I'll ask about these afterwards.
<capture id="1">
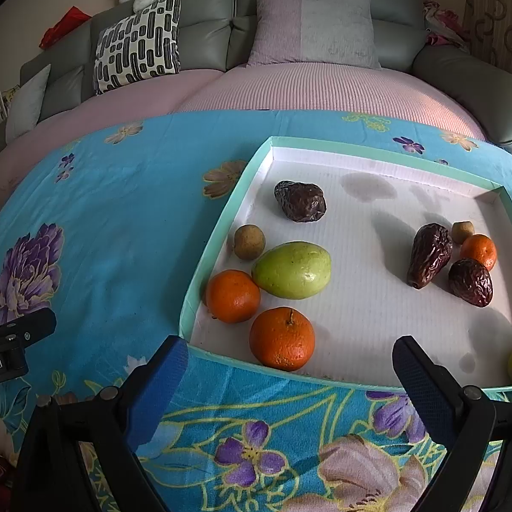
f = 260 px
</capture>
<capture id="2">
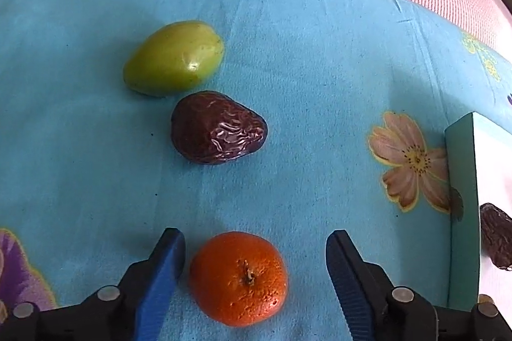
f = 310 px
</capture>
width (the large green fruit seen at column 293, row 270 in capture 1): 0.052 m
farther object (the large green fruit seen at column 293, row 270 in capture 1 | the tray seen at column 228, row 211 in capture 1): the tray
